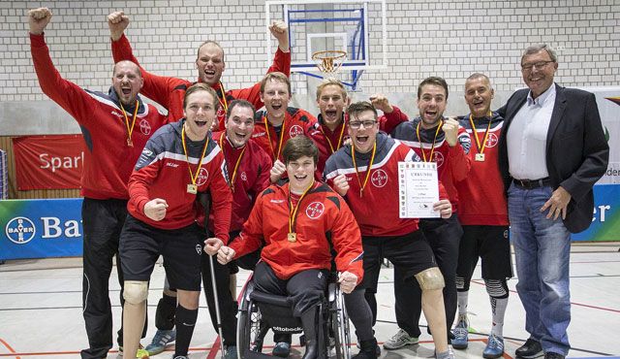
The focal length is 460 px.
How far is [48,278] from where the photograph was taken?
6238 millimetres

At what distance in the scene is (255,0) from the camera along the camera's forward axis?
906 cm

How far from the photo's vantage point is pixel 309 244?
2635 mm

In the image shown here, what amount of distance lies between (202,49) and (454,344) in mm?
2837

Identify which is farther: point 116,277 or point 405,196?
point 116,277

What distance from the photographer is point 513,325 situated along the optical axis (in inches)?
154

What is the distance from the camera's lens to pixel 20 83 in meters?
9.09

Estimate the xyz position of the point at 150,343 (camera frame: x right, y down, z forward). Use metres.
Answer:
(-1.21, 1.25, 3.50)

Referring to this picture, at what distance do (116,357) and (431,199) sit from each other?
249 centimetres

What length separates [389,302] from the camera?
4738mm

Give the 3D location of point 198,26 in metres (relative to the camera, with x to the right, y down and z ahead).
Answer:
(-2.20, -3.00, 9.05)

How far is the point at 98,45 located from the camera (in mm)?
9047

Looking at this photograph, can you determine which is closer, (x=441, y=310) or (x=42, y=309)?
(x=441, y=310)

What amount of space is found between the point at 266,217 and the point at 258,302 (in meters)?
0.51

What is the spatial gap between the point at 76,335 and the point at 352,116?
9.79ft

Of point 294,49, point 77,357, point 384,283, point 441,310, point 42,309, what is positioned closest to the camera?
point 441,310

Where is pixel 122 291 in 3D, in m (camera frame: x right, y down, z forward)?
(-1.17, 0.70, 2.87)

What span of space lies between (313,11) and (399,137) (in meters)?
5.82

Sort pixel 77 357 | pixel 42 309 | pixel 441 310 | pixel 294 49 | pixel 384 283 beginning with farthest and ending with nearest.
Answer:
pixel 294 49, pixel 384 283, pixel 42 309, pixel 77 357, pixel 441 310

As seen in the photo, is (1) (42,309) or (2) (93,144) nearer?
(2) (93,144)

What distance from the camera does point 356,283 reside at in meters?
2.51

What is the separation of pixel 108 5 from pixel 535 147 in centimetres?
869

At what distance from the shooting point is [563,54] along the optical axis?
9.15 meters
